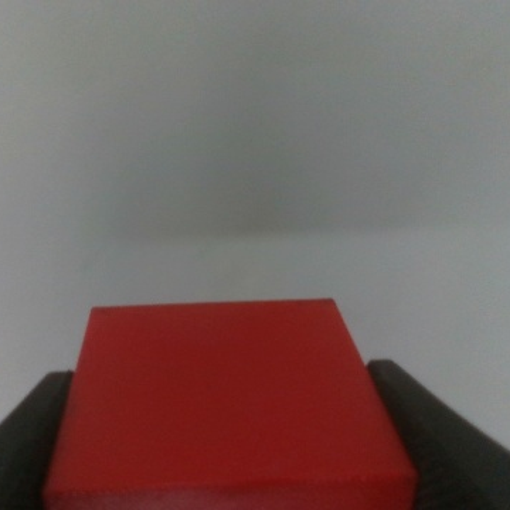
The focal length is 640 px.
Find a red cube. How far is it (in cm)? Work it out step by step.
Location: (227, 417)
Endpoints: (67, 405), (383, 405)
Span in pixels = 383 - 67 = 316 px
Actual span ≈ 5.1 cm
Depth = focal length * actual span / span in pixels = 640 * 5.1 / 316 = 10.3 cm
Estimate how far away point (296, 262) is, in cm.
18.1
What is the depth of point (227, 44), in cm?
16.2
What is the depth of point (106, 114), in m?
0.164
